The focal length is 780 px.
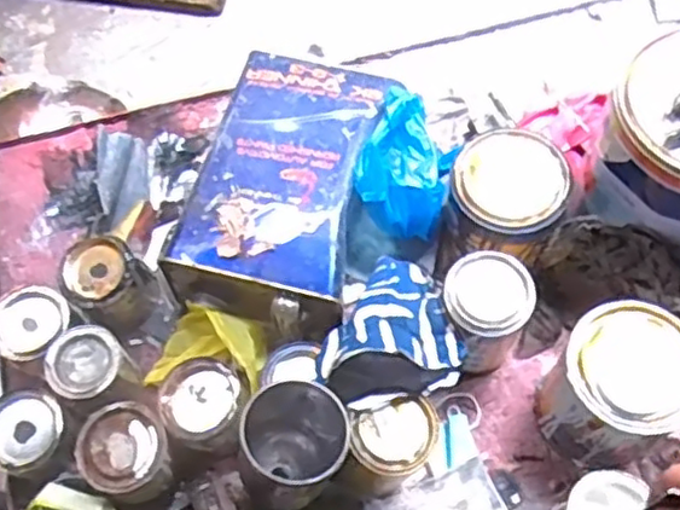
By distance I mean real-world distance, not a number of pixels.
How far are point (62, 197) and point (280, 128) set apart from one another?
0.279 m

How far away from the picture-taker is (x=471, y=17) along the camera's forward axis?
1.862m

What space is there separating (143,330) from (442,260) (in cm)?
30.5

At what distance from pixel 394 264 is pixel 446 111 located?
25.1 cm

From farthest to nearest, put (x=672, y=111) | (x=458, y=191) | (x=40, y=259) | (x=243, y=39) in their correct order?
(x=243, y=39) → (x=40, y=259) → (x=458, y=191) → (x=672, y=111)

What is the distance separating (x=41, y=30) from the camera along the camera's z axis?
6.217 ft

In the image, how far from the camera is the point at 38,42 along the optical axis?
6.167 ft

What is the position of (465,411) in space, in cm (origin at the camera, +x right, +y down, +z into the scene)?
(11.8, 14.7, 73.1)

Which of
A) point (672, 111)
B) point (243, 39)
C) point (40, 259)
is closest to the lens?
point (672, 111)

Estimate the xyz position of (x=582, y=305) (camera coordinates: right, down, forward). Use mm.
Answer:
(234, 48, 752)

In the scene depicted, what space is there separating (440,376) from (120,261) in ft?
1.048

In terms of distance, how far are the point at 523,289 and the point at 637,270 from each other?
0.120 meters

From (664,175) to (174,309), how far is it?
1.523 ft

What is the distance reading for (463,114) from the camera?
87.3 cm

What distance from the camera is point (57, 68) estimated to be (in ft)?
6.062

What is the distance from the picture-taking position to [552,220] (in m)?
0.680

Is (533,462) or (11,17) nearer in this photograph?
(533,462)

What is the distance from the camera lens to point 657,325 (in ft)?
2.044

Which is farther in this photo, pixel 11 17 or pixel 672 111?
pixel 11 17

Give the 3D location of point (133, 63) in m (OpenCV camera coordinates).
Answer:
(-0.489, -0.453, 1.840)

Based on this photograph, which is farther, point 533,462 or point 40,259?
point 40,259

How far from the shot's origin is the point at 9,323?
0.710m

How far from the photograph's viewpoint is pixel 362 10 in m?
1.895
